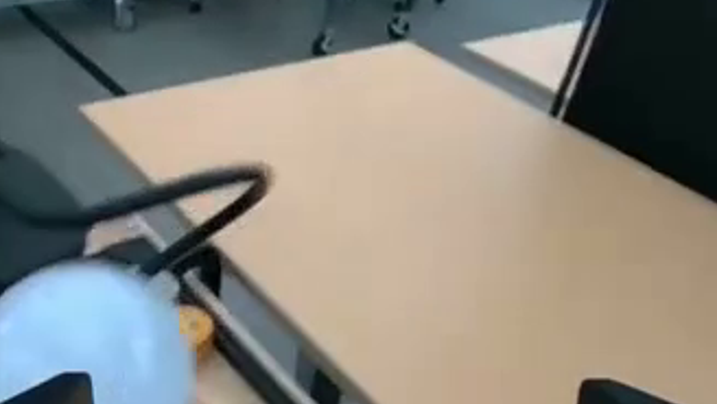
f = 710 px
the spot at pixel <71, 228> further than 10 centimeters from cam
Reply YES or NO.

YES

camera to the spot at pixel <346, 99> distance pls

126.3 centimeters

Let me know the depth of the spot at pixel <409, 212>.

99.4 centimeters

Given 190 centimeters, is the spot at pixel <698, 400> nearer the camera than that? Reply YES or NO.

YES

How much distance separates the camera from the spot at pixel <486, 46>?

183.2 centimeters

